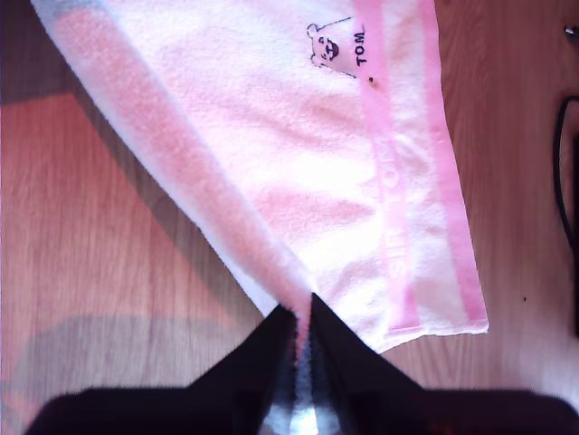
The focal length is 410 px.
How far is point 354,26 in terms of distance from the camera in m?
0.233

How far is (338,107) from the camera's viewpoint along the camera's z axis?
22.5cm

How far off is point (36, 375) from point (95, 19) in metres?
0.136

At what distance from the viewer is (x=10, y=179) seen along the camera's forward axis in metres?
0.161

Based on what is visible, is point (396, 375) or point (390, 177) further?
point (390, 177)

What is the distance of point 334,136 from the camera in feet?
0.716

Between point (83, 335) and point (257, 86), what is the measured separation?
5.42 inches

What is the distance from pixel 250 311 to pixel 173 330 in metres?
0.038

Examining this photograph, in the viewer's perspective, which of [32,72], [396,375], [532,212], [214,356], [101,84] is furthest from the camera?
[532,212]

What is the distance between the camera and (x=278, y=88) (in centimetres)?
21.0

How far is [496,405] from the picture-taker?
5.4 cm

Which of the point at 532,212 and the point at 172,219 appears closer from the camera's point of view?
the point at 172,219

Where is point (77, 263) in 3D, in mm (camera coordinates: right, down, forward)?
(-91, 18, 171)

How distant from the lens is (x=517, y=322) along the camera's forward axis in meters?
0.310

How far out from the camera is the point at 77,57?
13.6 centimetres

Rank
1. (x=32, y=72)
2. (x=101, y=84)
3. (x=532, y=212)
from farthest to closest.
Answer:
(x=532, y=212)
(x=32, y=72)
(x=101, y=84)

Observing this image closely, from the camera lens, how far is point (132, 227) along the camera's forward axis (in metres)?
0.182

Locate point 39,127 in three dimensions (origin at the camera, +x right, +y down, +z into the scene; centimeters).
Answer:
(-10.4, -3.7, 16.7)

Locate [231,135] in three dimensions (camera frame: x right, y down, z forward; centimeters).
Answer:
(-3.1, -4.0, 19.4)

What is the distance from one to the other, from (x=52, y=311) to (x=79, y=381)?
3.1cm

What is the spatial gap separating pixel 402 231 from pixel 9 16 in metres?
0.216

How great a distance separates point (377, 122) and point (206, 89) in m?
0.100

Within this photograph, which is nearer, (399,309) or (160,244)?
(160,244)
